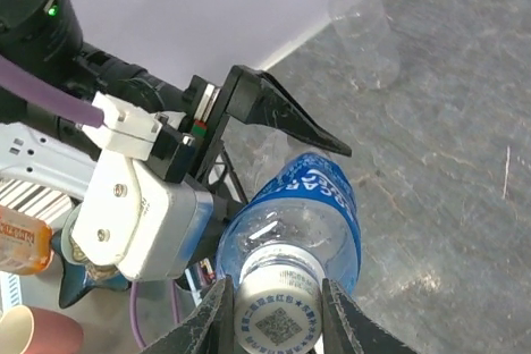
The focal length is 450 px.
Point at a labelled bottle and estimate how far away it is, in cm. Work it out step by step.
Position in the image: (357, 14)
Opposite edges: (334, 26), (383, 10)
Span in the image = sqrt((383 - 334)^2 + (26 - 10)^2) = 52 px
Real span: about 6.2 cm
Distance = focal length * real span / span in the image = 450 * 6.2 / 52 = 53.7 cm
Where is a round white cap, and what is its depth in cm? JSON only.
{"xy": [279, 295], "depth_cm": 13.4}
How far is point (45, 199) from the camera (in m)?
0.870
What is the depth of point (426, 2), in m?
0.658
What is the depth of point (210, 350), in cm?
8.6
